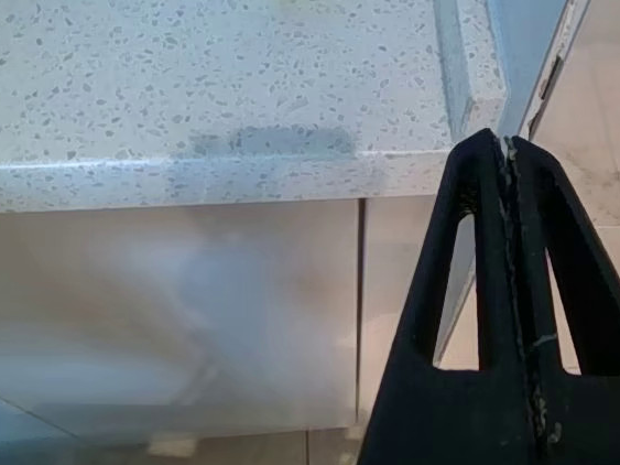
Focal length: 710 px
The distance from the camera to the spot at [205, 165] is 30 cm.
The camera sees the spot at [85, 153] at a depth of 30 cm.
The spot at [25, 176] sits 31 cm from the camera.
Measured from the camera, the closer of the spot at [502, 89] and the spot at [399, 79] is the spot at [502, 89].
Looking through the camera, the spot at [74, 166] is about 30 cm away.
